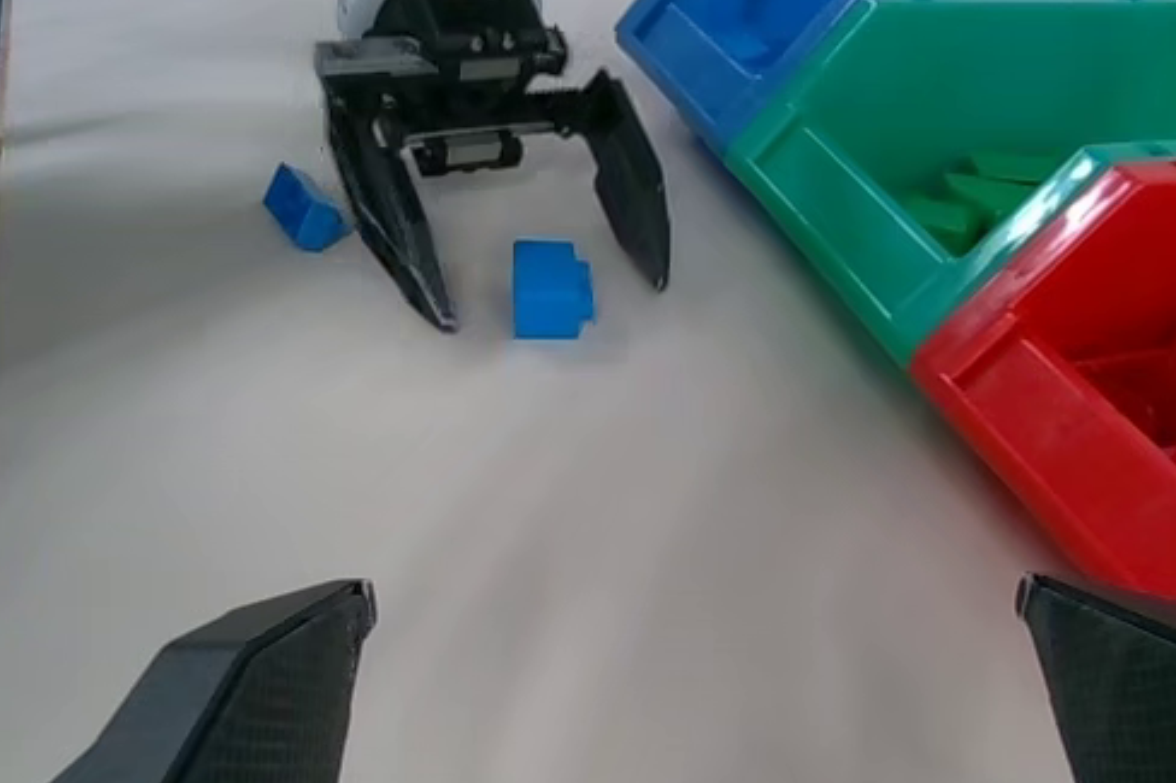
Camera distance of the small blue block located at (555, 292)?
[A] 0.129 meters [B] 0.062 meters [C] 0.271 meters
C
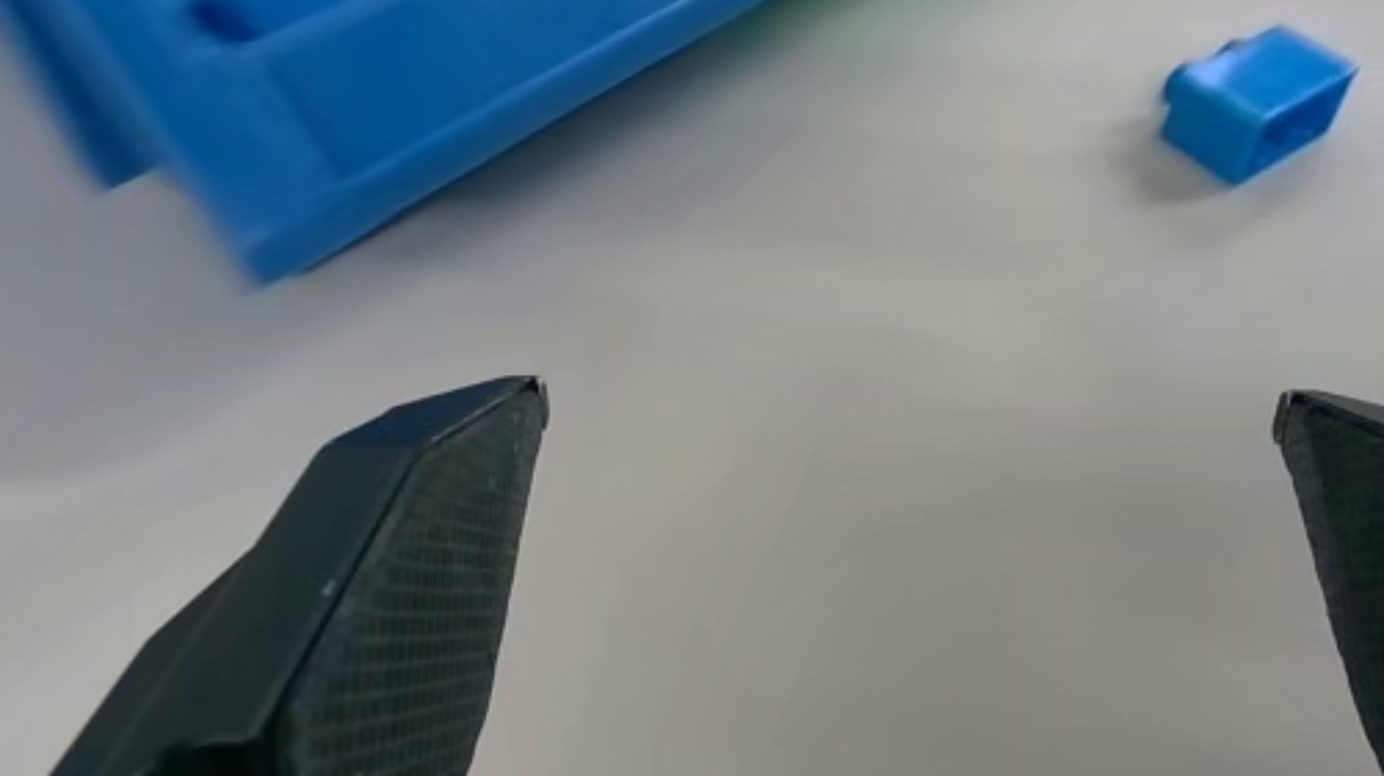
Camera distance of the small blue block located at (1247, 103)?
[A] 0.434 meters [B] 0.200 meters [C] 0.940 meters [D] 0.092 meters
B
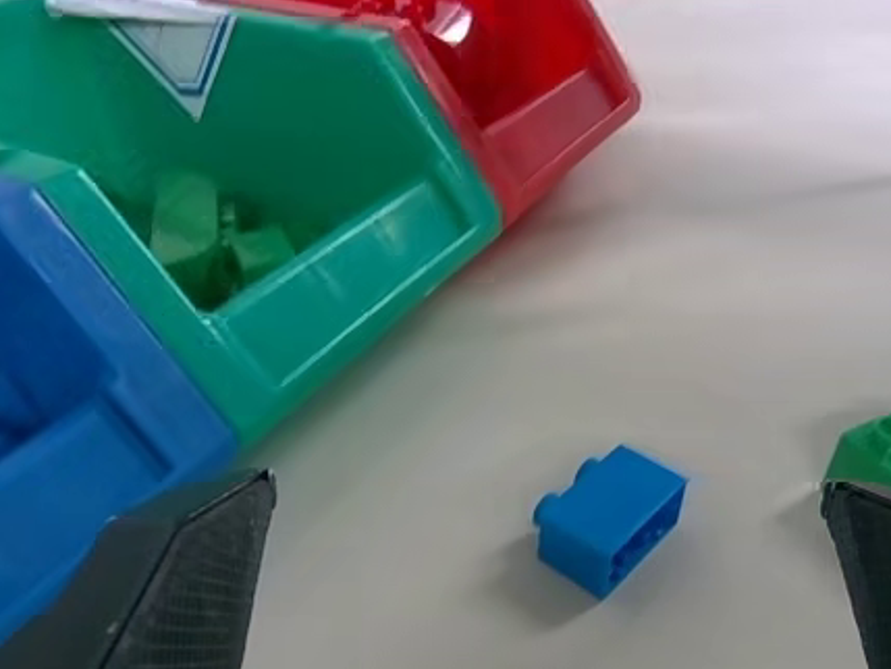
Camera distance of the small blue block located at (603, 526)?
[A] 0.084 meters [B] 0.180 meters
B
